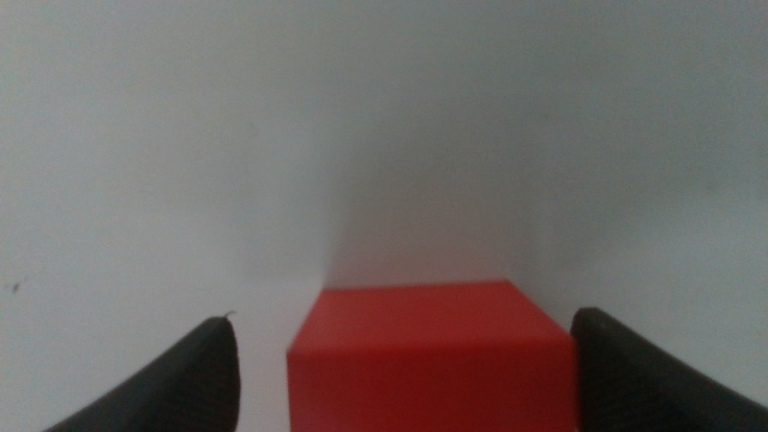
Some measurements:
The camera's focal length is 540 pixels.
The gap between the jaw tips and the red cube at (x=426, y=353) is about 0.016 metres.
